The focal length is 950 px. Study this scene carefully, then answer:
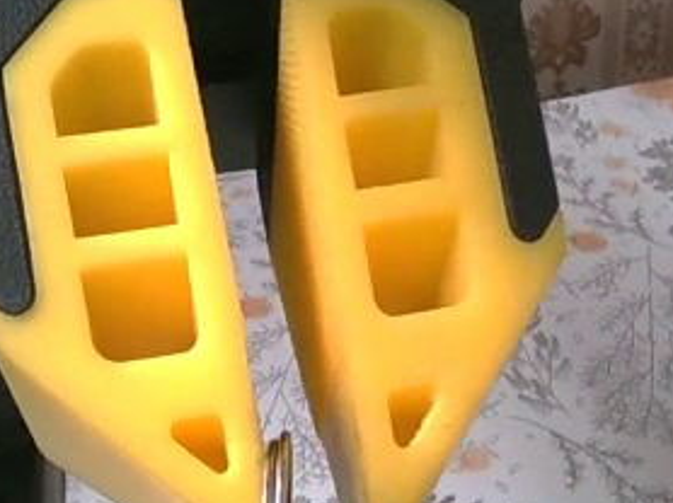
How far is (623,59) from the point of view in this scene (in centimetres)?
81.5

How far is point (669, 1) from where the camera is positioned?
794 millimetres

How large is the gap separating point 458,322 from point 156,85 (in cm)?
4.0

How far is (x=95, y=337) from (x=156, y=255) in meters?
0.012

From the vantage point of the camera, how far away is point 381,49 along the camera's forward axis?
0.109m

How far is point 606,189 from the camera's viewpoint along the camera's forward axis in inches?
24.63

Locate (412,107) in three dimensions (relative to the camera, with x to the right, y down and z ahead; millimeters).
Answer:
(8, -16, 103)

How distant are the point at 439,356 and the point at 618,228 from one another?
0.515 m

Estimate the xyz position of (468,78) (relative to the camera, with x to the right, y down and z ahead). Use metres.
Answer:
(0.014, -0.019, 0.105)

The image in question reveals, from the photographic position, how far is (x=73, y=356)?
0.297 ft

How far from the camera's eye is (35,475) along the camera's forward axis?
1.470 feet

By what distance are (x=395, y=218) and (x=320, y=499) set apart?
35.3cm

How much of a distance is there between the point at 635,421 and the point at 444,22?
1.283 feet

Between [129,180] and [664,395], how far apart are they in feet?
1.387

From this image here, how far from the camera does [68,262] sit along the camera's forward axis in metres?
0.092

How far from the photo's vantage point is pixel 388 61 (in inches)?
4.34

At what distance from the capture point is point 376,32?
10.8 centimetres

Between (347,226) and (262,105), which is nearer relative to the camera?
(347,226)

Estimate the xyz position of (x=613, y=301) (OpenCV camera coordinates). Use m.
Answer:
(0.151, 0.027, 0.533)
